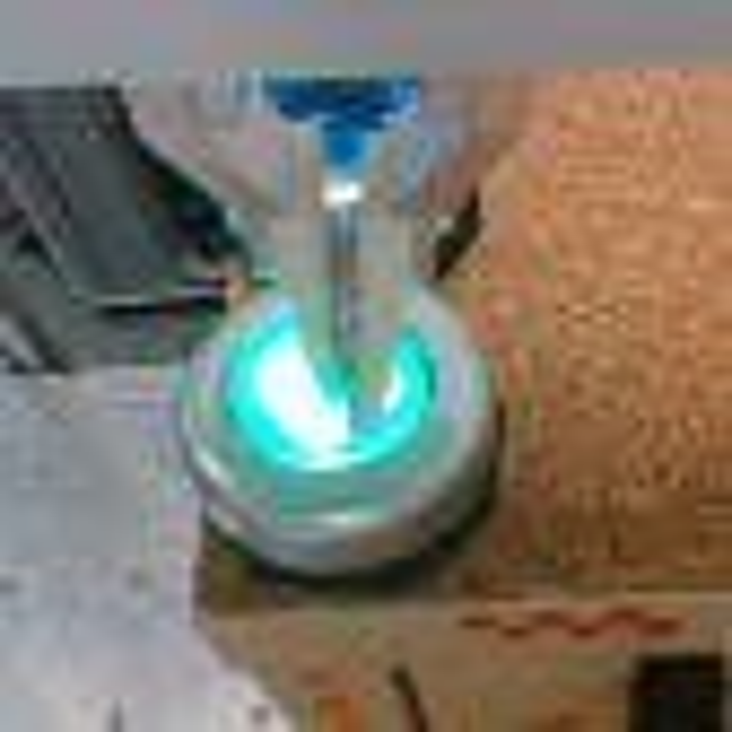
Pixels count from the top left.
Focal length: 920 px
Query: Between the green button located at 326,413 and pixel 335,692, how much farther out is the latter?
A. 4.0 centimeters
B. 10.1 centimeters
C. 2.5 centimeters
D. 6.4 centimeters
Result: D. 6.4 centimeters
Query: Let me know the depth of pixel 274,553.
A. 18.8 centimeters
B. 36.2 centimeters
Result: A. 18.8 centimeters
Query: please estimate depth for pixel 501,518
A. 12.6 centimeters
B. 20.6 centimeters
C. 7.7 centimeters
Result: B. 20.6 centimeters
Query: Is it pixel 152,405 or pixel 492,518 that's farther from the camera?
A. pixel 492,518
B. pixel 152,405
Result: B. pixel 152,405
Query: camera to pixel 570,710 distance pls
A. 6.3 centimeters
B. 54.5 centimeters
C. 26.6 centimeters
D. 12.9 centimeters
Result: C. 26.6 centimeters
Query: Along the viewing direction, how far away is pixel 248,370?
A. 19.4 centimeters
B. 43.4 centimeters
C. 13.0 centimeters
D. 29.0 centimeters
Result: A. 19.4 centimeters
